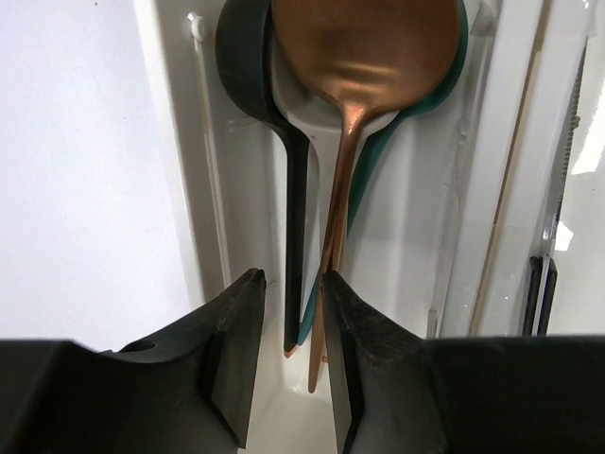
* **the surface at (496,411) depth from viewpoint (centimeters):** 3.0
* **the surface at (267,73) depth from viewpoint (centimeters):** 10.9
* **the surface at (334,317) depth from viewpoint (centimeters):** 10.0
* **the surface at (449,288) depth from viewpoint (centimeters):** 10.1
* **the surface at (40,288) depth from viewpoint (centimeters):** 28.8
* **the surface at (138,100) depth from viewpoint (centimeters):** 18.1
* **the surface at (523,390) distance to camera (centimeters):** 3.1
